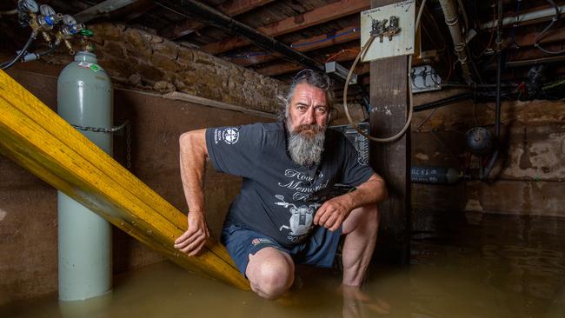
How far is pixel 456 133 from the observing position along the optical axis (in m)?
4.69

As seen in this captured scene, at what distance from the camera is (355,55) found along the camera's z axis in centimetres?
369

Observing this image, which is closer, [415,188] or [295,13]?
[295,13]

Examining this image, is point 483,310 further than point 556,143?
No

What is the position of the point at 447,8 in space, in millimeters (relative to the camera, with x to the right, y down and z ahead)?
(1139, -1043, 2080)

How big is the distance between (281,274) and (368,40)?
1.51 meters

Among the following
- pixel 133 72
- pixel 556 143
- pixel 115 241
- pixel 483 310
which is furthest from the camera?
pixel 556 143

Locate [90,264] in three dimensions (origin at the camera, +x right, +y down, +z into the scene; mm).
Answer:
(-939, 517, 1473)

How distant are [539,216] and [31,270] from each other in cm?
530

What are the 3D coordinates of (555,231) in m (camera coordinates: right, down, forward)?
(2.77, 0.74, 3.05)

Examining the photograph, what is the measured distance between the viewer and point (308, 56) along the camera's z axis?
3.78 meters

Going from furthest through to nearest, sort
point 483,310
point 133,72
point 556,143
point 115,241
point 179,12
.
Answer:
point 556,143 → point 133,72 → point 179,12 → point 115,241 → point 483,310

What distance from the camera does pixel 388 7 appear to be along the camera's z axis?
6.08 feet

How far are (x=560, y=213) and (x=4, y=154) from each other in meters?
5.62

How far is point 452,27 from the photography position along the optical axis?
7.72 ft

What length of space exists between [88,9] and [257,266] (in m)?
2.42

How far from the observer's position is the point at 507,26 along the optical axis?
2881 millimetres

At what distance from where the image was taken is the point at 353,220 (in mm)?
1559

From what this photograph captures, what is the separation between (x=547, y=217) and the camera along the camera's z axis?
393 cm

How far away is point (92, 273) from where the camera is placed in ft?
4.84

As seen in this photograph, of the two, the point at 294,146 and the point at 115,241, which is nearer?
the point at 294,146

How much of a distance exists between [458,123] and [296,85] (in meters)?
4.19

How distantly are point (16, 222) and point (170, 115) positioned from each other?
1104 mm
